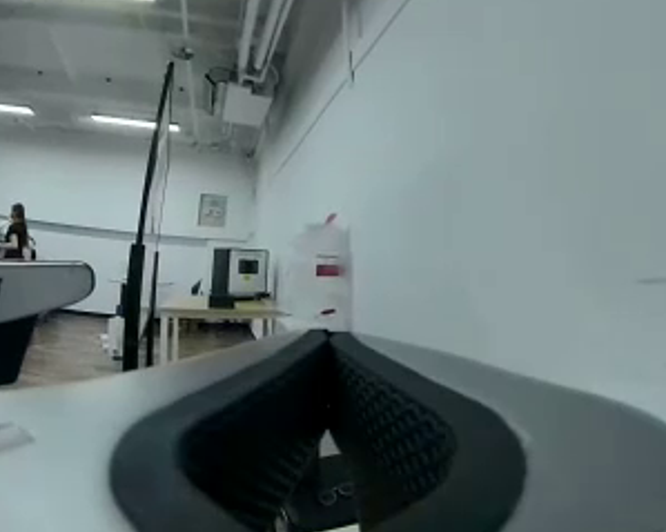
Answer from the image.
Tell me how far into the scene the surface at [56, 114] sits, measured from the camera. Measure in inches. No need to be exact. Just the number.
146
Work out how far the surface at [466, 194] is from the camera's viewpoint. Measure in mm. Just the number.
851
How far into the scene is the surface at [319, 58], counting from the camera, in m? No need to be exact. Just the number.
2.13
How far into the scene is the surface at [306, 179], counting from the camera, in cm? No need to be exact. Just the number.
237
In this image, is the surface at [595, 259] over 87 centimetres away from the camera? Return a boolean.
false
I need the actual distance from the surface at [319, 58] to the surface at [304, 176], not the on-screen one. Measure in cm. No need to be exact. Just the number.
90
